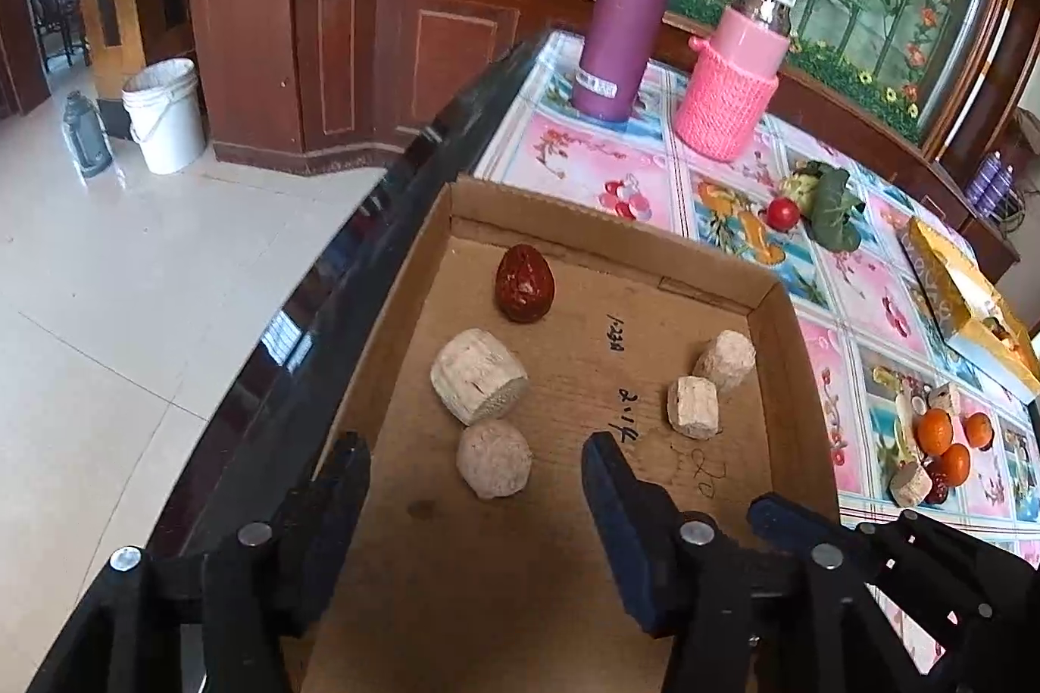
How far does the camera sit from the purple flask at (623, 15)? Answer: 32 cm
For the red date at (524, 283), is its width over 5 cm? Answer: no
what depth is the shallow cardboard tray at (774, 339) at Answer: 23 cm
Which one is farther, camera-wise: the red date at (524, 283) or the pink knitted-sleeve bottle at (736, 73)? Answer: the pink knitted-sleeve bottle
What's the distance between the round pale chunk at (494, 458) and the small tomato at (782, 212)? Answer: 33 cm
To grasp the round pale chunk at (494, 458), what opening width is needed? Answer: 3 cm
